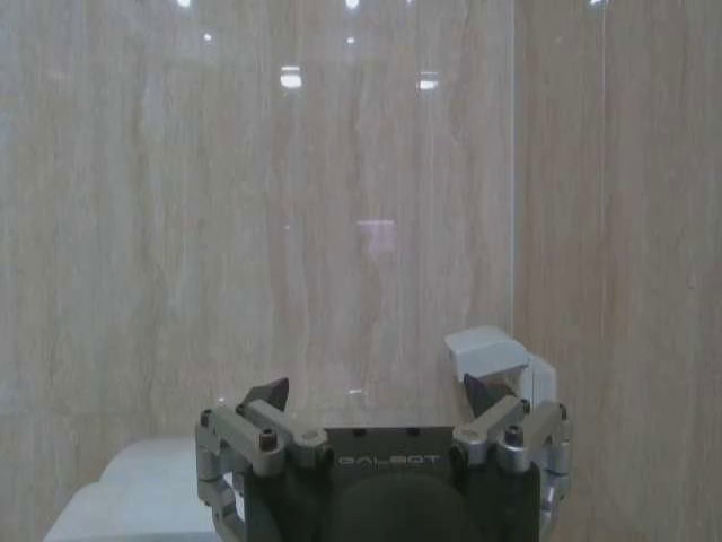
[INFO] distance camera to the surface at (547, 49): 58.4 cm.
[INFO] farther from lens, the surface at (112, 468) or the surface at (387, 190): The surface at (387, 190).
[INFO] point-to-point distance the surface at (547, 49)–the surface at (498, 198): 20.0 cm.
